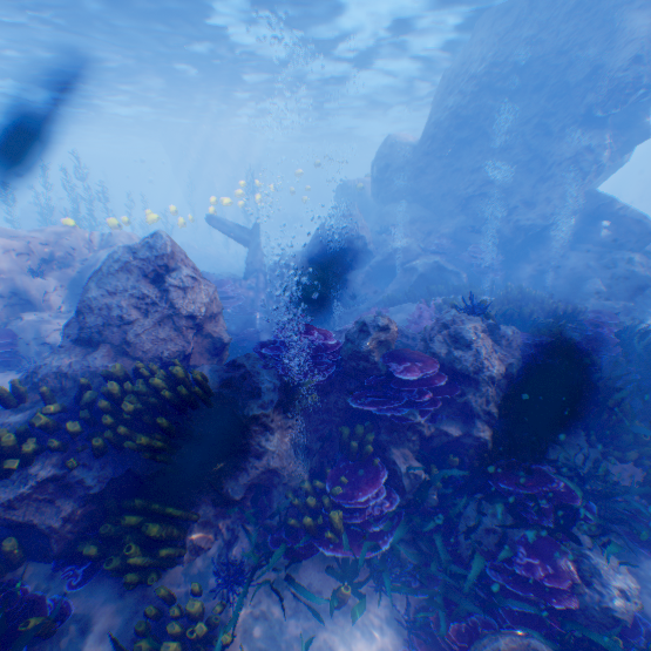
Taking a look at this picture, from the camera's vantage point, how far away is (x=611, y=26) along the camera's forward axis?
13.3m

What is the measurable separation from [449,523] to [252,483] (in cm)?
325

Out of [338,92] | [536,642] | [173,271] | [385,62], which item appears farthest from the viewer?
[338,92]

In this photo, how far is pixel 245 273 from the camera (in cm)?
1740

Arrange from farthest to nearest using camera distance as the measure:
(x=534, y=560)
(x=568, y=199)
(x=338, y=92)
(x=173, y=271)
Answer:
1. (x=338, y=92)
2. (x=568, y=199)
3. (x=173, y=271)
4. (x=534, y=560)

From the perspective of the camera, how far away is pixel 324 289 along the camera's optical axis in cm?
1607

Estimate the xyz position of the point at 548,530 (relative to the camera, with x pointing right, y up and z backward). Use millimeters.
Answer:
(3386, -3122, -5482)

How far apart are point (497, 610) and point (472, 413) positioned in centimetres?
286

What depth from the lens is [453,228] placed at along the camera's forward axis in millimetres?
19071

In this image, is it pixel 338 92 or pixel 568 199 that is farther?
pixel 338 92

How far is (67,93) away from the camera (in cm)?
3022

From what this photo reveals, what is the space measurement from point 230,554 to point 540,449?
5509 mm

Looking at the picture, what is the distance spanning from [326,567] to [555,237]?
1699 centimetres

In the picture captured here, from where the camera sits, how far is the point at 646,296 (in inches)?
684

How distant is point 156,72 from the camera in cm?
2505

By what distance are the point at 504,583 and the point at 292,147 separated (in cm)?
6873

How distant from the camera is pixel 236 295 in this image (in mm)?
14671

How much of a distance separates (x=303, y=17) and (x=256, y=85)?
11.9 m

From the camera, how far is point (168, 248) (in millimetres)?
6877

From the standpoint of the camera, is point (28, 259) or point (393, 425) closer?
point (393, 425)

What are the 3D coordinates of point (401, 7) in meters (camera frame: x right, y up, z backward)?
(3.24, 13.34, -16.40)

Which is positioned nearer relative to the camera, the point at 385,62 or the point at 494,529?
the point at 494,529

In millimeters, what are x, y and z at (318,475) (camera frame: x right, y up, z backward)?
(-116, -2621, -6410)
